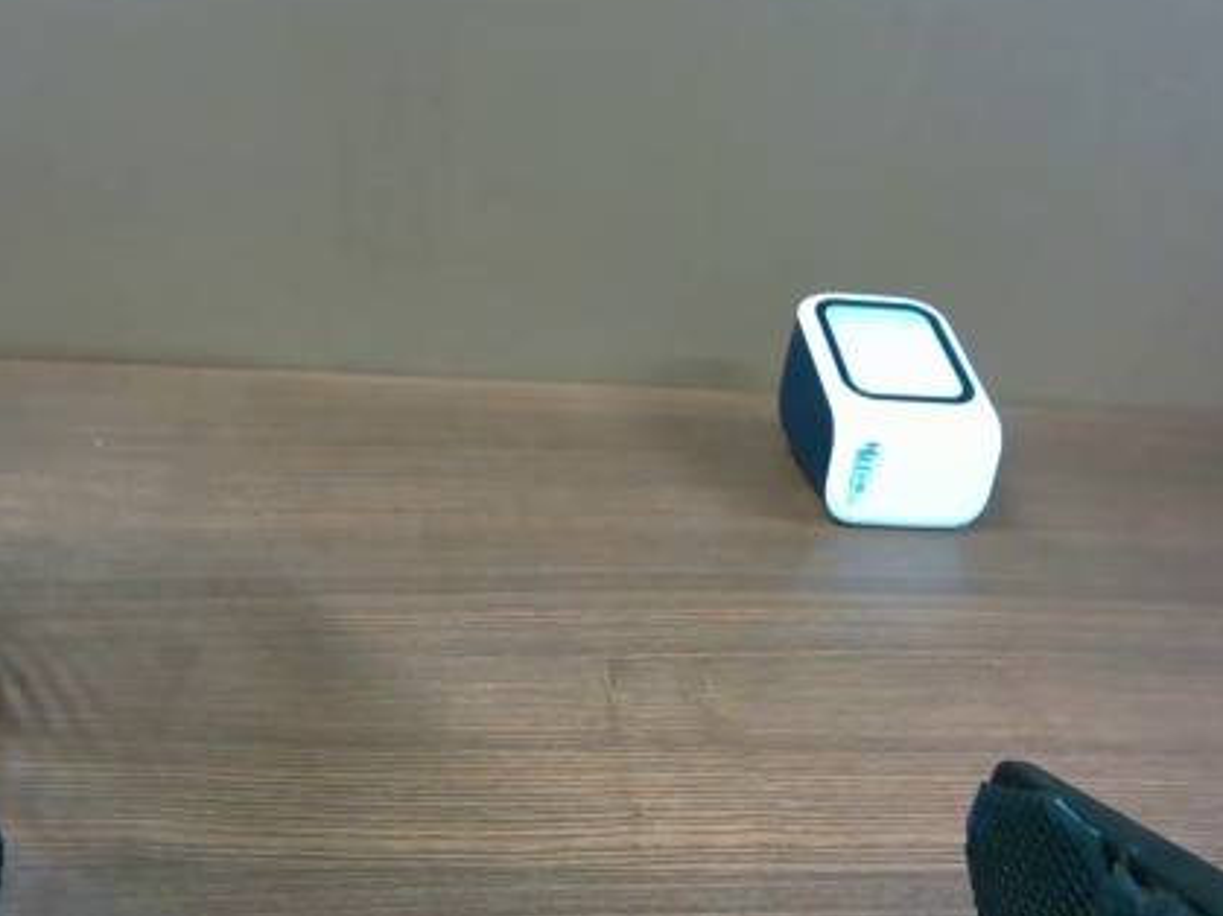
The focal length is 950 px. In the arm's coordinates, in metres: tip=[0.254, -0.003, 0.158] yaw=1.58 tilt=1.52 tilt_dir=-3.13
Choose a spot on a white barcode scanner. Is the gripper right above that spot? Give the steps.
White barcode scanner: at (885, 409)
Where the gripper would land: below the picture
Gap right in the picture ~ 0.203 m
Gap up in the picture ~ 0.365 m
Picture right, in the arm's axes = (cos(yaw), sin(yaw)) = (cos(1.58), sin(1.58)) = (-0.009, 1.000)
Picture up, in the arm's axes = (-sin(yaw), cos(yaw)) = (-1.000, -0.009)
Move = gap right * picture right + gap up * picture up = 0.203 * (-0.009, 1.000) + 0.365 * (-1.000, -0.009) = (-0.367, 0.200) m
New position = tip + move = (0.254, -0.003) + (-0.367, 0.200) = (-0.113, 0.197) m
Length of the move = sqrt((-0.367)**2 + 0.200**2) = 0.418 m
Lined up (within 0.02 m)? 0.418 >= 0.02, so no
